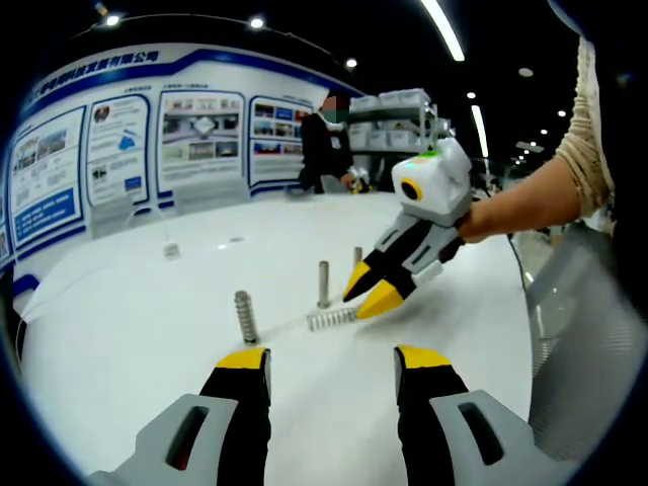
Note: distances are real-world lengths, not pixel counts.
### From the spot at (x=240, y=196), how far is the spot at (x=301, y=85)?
approximately 2151 mm

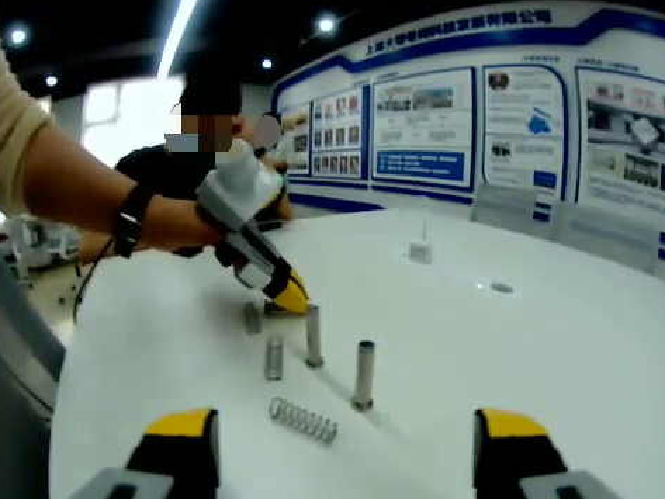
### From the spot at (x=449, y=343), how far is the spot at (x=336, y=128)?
approximately 3412 mm

